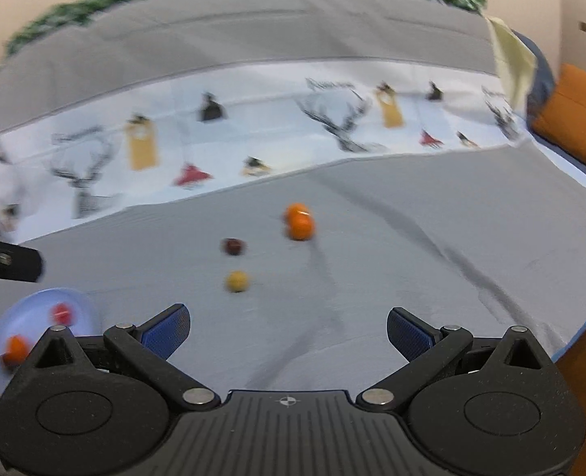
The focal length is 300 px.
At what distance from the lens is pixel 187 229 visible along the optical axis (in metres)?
0.481

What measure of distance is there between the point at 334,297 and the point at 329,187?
0.882 feet

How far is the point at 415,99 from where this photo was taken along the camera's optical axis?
28.92 inches

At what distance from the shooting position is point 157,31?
0.521 meters

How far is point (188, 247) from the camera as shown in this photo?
445 mm

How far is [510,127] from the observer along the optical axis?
2.555 ft

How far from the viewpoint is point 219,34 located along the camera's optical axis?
1.854 feet

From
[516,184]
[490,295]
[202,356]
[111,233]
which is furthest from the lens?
[516,184]

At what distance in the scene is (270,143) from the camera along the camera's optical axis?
0.669m

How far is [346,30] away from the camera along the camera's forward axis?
630mm

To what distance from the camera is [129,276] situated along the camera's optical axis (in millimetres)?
395

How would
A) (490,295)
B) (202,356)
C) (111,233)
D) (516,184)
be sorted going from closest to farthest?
(202,356) → (490,295) → (111,233) → (516,184)

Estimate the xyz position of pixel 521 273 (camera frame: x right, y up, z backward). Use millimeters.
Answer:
(338, -53, -354)

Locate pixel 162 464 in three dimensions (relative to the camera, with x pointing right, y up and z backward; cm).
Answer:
(-2.1, -3.7, -3.6)

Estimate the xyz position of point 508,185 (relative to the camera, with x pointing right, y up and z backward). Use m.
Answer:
(0.487, 0.117, -0.556)

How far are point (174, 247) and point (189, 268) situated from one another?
61 mm

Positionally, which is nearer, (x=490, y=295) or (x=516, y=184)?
(x=490, y=295)

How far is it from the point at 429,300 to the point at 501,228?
9.44 inches

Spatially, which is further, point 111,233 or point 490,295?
point 111,233

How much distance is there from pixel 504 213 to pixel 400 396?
565 millimetres

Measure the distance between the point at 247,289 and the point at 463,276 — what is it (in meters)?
0.285

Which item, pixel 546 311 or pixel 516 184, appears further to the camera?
pixel 516 184

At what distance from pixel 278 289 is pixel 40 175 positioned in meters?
0.619
